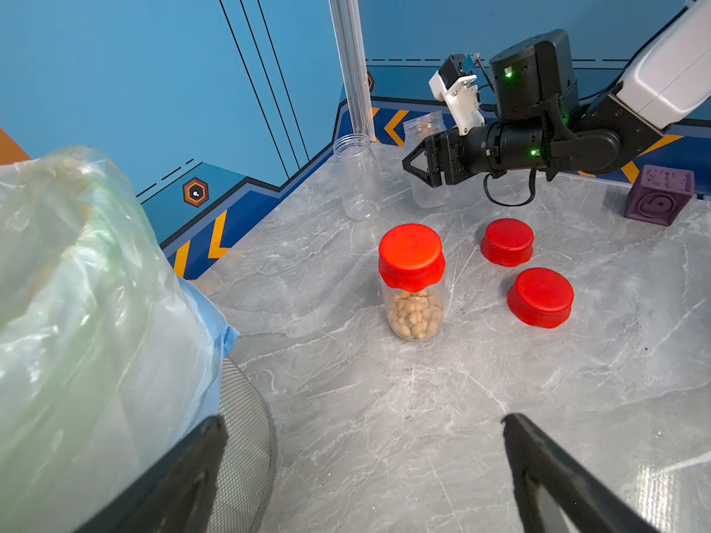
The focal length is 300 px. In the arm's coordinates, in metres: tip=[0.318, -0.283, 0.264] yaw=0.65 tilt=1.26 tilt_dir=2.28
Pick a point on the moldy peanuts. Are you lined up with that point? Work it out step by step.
Moldy peanuts: pixel (415, 313)
Spot straight below the gripper: (412, 527)
Error right in the image ~ 0.025 m
Error up in the image ~ 0.170 m
Image right, in the arm's axes = (cos(yaw), sin(yaw)) = (cos(0.65), sin(0.65)) = (0.796, 0.605)
Image up, in the arm's axes = (-sin(yaw), cos(yaw)) = (-0.605, 0.796)
Move = error right * image right + error up * image up = 0.025 * (0.796, 0.605) + 0.170 * (-0.605, 0.796) = (-0.083, 0.150) m
Target = tip + move = (0.318, -0.283) + (-0.083, 0.150) = (0.235, -0.133) m
Distance to move = sqrt((-0.083)**2 + 0.150**2) = 0.171 m
Lined up (within 0.02 m)? 0.171 >= 0.02, so no
